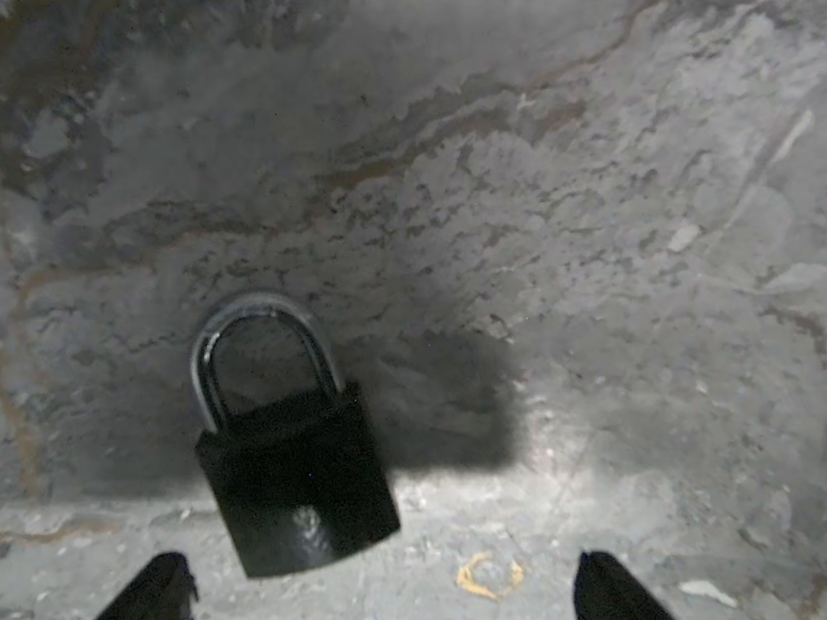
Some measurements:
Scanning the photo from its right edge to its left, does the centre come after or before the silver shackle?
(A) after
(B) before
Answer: B
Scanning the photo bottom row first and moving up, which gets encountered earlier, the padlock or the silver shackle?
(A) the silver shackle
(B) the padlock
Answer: B
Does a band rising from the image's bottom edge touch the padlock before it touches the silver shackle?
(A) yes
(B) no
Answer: A
